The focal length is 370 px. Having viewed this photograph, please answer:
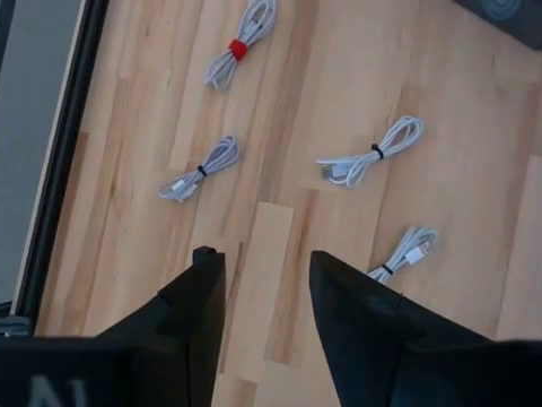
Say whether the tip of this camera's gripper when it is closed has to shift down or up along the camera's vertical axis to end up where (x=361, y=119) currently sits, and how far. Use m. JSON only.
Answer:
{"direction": "up", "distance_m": 0.117}

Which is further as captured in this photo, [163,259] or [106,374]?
[163,259]

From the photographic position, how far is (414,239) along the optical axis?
0.406m

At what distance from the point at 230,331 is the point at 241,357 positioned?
0.032m

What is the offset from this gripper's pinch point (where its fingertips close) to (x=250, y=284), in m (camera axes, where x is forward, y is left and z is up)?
(0.319, 0.026, -0.075)

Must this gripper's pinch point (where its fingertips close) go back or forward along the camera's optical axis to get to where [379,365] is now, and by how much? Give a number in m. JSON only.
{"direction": "back", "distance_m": 0.042}

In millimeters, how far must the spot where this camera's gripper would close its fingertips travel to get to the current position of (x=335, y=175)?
324

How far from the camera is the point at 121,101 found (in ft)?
1.516

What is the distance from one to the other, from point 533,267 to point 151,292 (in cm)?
42.7

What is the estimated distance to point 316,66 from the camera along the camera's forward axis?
0.443 metres

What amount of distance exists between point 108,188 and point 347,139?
11.89 inches

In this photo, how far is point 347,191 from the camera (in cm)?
42.8

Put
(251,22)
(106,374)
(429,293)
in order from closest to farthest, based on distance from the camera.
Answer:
(106,374), (429,293), (251,22)

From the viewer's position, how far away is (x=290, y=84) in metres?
0.444

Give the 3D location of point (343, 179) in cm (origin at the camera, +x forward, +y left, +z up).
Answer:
(42.2, -8.1, 2.7)

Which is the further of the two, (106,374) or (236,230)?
(236,230)

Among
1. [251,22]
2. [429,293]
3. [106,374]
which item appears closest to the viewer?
[106,374]

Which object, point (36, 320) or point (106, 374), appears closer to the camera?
point (106, 374)

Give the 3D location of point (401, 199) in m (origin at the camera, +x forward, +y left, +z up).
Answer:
(0.422, -0.145, 0.004)

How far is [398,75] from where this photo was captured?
0.434m

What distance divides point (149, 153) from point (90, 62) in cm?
15.1

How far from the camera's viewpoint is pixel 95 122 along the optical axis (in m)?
0.463

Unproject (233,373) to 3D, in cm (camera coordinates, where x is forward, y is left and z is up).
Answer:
(42.4, 4.5, -20.0)

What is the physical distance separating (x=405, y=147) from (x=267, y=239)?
0.186m

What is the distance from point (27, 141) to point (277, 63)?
1.467 m

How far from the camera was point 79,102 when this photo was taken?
1.517ft

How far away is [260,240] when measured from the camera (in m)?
0.432
